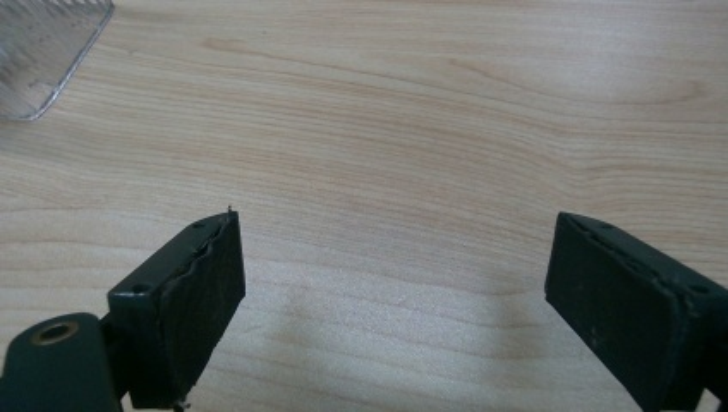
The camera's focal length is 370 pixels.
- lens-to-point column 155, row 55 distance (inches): 7.0
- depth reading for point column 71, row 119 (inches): 6.4
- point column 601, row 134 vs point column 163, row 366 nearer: point column 163, row 366
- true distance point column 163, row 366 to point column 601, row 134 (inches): 6.2
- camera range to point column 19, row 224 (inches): 5.5
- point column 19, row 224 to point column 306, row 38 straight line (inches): 5.5
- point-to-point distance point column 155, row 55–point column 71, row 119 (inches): 1.8
